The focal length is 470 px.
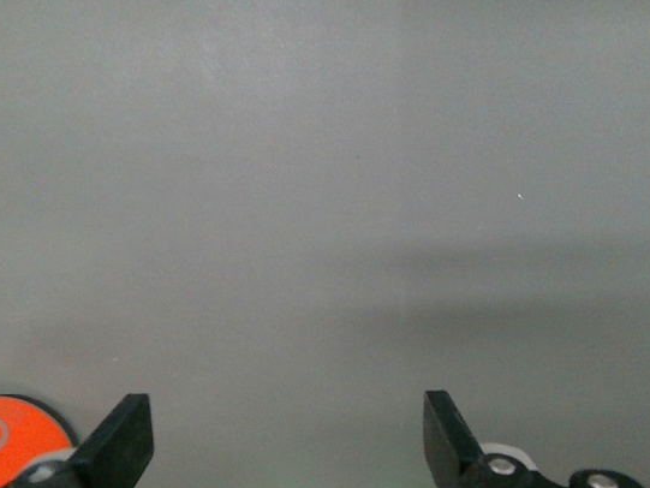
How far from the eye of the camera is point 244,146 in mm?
541

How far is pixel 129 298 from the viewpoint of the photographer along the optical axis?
59.3cm

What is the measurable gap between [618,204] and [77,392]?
727mm

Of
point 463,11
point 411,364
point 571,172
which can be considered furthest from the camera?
point 411,364

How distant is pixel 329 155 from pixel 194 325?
0.907ft

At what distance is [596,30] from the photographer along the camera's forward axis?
49.4 centimetres

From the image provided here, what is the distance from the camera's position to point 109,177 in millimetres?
557

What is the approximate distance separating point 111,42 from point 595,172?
22.36 inches

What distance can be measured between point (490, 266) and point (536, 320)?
0.092 meters

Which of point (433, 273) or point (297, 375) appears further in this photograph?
point (297, 375)

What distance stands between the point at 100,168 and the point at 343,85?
0.305 metres

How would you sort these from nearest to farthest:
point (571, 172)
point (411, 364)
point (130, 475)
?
point (130, 475), point (571, 172), point (411, 364)

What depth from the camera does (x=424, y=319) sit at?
1.902 feet

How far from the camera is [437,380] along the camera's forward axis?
59.8 centimetres

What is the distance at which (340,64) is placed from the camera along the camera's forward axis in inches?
20.25

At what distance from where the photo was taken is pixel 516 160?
0.530 m

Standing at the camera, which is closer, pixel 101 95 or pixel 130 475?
pixel 130 475

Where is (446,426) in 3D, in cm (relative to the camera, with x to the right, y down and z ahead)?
(3.3, 5.0, 12.7)

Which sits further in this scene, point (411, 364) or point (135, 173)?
point (411, 364)

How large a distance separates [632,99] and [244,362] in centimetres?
54.9

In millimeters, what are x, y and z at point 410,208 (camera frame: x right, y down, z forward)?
(100, -41, 548)

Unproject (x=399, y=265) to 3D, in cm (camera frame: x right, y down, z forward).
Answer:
(9.0, 2.6, 56.5)

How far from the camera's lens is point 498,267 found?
56.0cm
